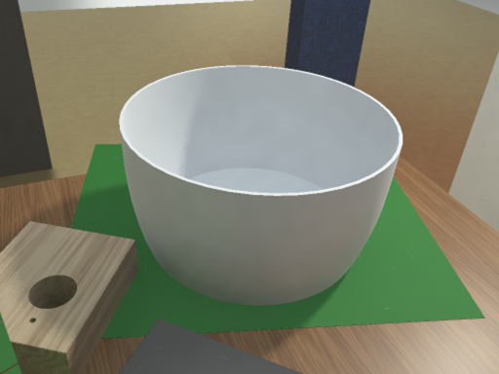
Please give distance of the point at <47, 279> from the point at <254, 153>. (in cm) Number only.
30
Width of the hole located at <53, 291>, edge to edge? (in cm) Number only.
4
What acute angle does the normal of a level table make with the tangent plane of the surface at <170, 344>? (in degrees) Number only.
90
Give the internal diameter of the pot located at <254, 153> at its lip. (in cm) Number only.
25
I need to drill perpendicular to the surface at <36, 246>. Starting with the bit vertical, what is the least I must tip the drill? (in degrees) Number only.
0
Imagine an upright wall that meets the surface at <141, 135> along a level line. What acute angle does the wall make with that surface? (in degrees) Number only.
3
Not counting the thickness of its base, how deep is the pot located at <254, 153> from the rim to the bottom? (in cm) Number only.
13
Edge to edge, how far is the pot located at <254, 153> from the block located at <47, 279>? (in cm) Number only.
1
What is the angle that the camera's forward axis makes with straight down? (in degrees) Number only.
56
